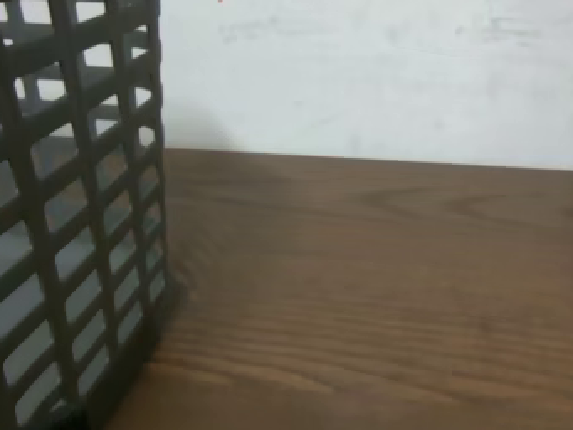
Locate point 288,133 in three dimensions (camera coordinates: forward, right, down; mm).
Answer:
(626, 4, -91)

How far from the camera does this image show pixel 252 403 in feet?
1.02

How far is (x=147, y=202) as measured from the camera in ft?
1.00

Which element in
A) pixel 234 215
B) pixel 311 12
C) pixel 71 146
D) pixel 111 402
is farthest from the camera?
pixel 311 12

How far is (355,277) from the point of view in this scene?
0.41 meters

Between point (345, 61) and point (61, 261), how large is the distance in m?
0.41

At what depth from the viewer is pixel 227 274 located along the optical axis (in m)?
0.43

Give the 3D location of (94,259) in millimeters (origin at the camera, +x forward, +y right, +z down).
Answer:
(259, -86, 21)

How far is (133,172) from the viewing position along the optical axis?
0.28 meters

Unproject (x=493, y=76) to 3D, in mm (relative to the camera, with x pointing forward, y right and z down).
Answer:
(548, 213, -143)

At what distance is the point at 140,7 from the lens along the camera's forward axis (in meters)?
0.26

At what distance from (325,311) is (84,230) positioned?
0.18 m

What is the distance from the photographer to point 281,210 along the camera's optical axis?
51.6 cm

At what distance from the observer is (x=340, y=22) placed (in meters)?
0.56

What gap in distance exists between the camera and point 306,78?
0.59m

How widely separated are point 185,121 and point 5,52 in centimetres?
46.8

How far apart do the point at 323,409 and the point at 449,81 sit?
388 millimetres

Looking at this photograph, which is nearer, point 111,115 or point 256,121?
point 111,115

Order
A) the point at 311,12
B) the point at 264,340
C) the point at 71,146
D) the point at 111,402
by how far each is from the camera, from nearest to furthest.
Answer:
the point at 71,146 → the point at 111,402 → the point at 264,340 → the point at 311,12

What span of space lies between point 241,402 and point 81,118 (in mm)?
176

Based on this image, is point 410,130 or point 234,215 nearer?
point 234,215

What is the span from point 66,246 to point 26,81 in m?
0.07

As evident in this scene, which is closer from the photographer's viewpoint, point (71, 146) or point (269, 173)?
point (71, 146)
